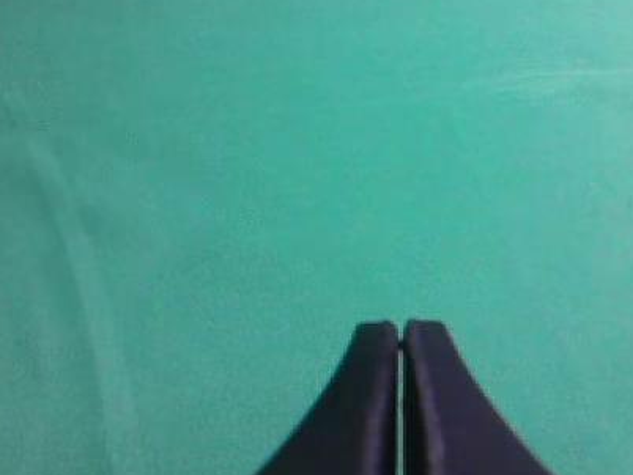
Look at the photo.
between the point at <477, 450> and the point at <599, 235> which is further from camera
It's the point at <599, 235>.
In this picture, how far from the camera is the point at <312, 189>?
Approximately 13.3 inches.
What's the distance to the point at <173, 290> from the camera position?
Looks like 12.2 inches.
